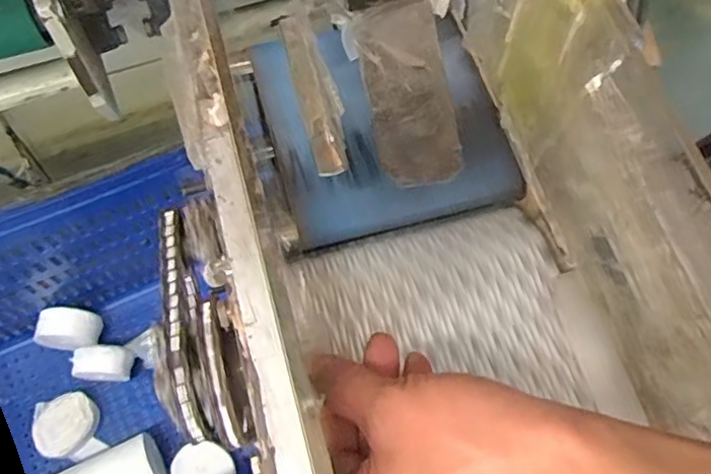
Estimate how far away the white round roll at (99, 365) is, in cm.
100.1
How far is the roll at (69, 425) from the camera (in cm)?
97.7
